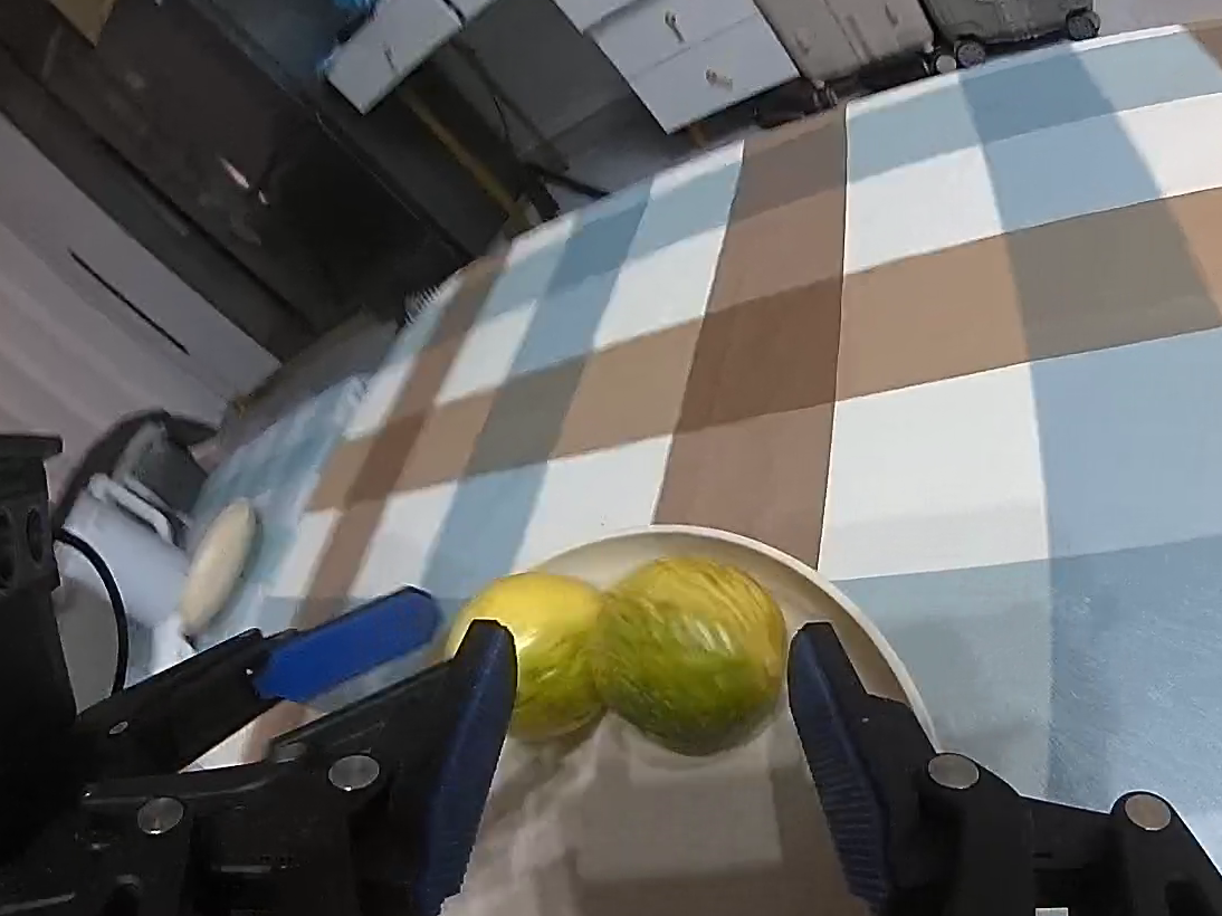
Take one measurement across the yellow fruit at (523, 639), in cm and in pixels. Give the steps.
Real size ≈ 4.9 cm
Edge pixels: (523, 573), (525, 742)
Apparent size = √((525 - 523)² + (742 - 573)²) = 169 px
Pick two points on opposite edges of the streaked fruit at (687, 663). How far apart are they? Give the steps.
Real size ≈ 5.0 cm
Edge pixels: (681, 754), (695, 555)
Apparent size = √((695 - 681)² + (754 - 555)²) = 199 px
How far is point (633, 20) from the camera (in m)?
1.33
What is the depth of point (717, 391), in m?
0.26
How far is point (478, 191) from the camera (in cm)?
200.8
